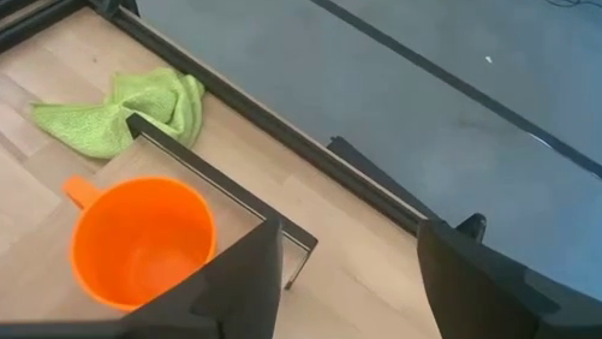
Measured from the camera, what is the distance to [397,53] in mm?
2022

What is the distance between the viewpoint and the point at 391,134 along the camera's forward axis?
1.77 metres

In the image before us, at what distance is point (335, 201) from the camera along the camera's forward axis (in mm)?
540

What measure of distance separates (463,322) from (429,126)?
184.1 cm

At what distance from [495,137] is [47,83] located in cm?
181.1

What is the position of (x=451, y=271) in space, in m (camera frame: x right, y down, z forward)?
(0.034, 0.023, 0.086)

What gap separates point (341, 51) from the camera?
1981mm

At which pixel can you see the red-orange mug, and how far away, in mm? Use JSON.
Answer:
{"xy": [143, 241], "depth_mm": 305}

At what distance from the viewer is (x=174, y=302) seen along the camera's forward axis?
0.204ft

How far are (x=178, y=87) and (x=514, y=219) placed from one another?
1555 millimetres

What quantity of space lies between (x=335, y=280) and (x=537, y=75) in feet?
7.01

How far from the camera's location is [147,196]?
277 millimetres

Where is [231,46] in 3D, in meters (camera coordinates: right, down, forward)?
(-0.328, -0.584, 1.884)

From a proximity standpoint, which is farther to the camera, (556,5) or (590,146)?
(556,5)

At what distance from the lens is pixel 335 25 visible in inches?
81.05

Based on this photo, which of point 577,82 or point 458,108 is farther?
point 577,82

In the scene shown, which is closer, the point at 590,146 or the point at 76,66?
the point at 76,66

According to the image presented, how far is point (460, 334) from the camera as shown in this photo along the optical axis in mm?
83
